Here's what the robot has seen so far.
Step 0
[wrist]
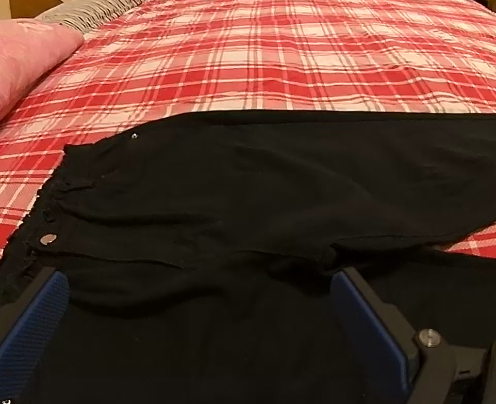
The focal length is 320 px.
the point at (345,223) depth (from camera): 19.9 cm
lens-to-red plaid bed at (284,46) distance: 46.7 cm
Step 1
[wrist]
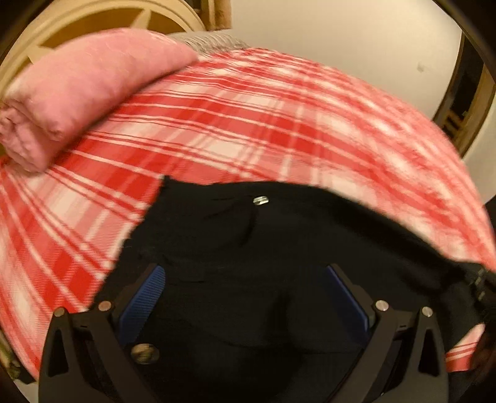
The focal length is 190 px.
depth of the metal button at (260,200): 15.0 cm
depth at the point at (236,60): 47.8 cm
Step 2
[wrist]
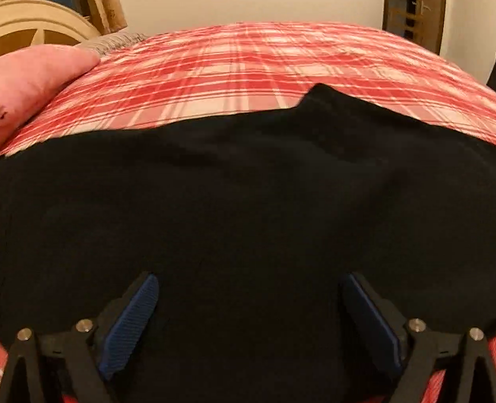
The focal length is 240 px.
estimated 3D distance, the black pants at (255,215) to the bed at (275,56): 36.0 cm
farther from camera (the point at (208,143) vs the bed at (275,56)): The bed at (275,56)
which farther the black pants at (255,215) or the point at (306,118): The point at (306,118)
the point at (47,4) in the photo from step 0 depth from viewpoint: 89.0 cm
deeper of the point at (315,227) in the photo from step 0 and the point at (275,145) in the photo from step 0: The point at (275,145) in the photo from step 0
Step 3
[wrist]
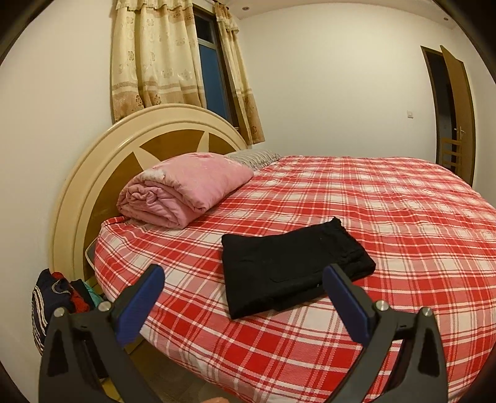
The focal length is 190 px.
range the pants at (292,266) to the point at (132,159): 80.4 cm
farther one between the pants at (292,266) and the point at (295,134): The point at (295,134)
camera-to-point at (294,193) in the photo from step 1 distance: 16.1 cm
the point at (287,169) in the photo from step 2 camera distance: 13.1 cm
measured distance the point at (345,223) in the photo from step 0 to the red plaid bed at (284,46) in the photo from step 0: 37.6 cm
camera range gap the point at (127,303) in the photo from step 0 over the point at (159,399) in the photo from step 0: 3.3 cm
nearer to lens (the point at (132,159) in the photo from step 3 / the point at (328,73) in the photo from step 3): The point at (132,159) in the photo from step 3
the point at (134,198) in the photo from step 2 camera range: 12.1 cm
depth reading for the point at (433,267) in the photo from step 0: 18.5 cm
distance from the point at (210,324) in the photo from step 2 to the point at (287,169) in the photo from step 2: 8.8 cm
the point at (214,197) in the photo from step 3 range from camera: 57.2 cm
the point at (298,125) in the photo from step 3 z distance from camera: 172.9 cm
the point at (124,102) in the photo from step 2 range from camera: 25.5 cm
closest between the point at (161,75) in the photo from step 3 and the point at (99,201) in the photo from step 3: The point at (99,201) in the photo from step 3
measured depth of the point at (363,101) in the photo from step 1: 40.9 cm
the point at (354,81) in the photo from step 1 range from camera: 59.2 cm
